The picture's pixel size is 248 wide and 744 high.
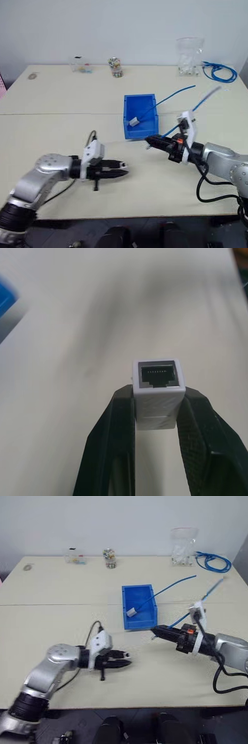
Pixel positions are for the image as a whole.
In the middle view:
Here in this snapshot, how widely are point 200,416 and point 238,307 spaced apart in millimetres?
223

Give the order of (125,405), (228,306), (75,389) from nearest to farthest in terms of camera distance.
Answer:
(125,405) → (75,389) → (228,306)

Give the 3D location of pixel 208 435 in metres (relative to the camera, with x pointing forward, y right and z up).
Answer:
(0.061, 0.026, -0.020)

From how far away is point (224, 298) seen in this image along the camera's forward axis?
24.3 centimetres

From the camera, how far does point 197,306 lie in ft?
0.75

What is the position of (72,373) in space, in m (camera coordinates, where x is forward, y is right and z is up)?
(0.166, -0.041, -0.001)

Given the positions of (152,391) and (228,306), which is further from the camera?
(228,306)

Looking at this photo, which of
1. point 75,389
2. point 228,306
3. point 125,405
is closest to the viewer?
point 125,405

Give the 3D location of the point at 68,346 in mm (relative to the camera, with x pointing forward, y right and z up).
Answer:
(182, -48, 22)

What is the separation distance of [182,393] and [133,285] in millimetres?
198

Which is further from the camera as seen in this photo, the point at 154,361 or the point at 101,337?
the point at 101,337

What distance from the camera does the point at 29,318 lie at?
0.646 ft

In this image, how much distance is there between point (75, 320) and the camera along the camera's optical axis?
0.20m

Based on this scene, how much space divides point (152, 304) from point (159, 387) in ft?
0.55

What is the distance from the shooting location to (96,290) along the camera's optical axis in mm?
231

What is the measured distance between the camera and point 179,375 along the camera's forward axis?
81 mm

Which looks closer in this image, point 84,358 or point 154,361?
point 154,361

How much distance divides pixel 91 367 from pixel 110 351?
0.078 feet

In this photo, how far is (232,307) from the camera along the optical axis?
0.766 ft

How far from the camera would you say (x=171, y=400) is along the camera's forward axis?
0.08 meters

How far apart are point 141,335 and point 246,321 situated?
125 mm

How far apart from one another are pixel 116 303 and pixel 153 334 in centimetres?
5.8

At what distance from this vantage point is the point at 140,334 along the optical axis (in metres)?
0.20
